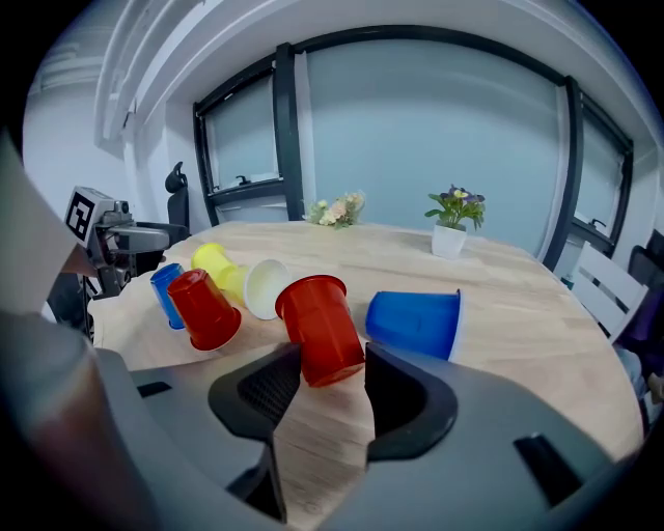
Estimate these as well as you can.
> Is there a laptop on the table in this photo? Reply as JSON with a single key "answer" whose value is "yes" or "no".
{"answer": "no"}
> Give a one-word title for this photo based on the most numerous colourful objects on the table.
Cups
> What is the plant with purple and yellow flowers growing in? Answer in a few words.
a white pot
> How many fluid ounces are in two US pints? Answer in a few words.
32 fluid ounces
> distance the blue cup @ x=415, y=323 and the red cup @ x=320, y=327
[millimeters]
Roughly 73 mm.
